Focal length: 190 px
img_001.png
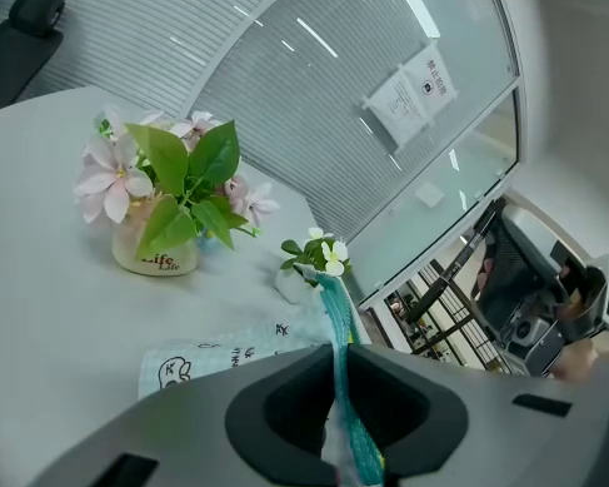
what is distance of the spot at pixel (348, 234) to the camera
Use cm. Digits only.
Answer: 122.1
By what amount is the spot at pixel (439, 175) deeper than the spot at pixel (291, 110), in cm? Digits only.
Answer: 102.2
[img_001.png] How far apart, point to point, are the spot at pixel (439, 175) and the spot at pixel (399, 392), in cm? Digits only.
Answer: 232.3
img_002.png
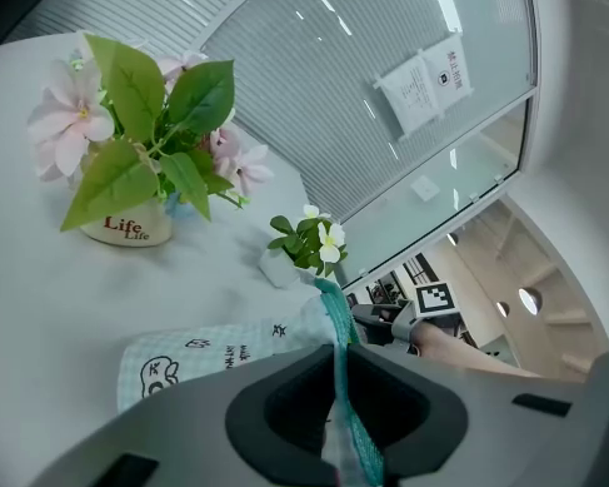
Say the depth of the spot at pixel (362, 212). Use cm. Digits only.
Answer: 114.8
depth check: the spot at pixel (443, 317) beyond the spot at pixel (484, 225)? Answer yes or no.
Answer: No
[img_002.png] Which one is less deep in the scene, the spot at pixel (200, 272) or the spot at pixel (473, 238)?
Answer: spot at pixel (200, 272)
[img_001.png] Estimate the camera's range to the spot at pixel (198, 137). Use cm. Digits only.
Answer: 18.7
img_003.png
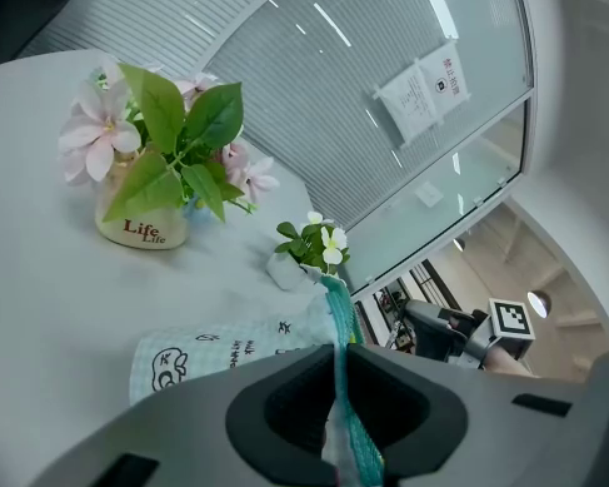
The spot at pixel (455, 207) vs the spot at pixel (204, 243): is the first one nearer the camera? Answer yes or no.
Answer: No
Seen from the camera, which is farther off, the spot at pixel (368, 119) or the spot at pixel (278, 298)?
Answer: spot at pixel (368, 119)
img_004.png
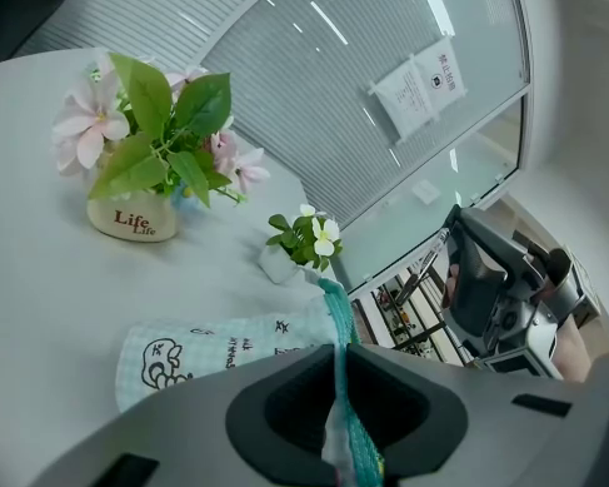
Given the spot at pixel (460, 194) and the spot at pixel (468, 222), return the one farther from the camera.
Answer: spot at pixel (460, 194)
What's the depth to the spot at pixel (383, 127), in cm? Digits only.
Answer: 77.3
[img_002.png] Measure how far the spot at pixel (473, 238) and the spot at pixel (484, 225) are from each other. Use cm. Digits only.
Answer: 44.2
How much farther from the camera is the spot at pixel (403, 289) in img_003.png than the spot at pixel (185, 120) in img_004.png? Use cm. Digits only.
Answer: 204.4
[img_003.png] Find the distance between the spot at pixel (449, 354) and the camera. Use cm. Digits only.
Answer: 19.6
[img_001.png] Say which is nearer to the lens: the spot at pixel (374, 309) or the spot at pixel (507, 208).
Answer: spot at pixel (507, 208)
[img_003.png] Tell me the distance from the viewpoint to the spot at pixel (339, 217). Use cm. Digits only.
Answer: 114.1
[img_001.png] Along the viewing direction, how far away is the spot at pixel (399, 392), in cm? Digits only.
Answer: 5.5
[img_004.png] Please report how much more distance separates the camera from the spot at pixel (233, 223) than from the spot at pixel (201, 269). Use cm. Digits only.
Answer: 10.9
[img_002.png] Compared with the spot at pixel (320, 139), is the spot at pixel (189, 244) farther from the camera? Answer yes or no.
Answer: No
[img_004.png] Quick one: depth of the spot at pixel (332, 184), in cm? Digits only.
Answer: 97.7
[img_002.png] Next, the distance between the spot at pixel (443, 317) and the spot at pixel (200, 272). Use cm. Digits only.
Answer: 34.1
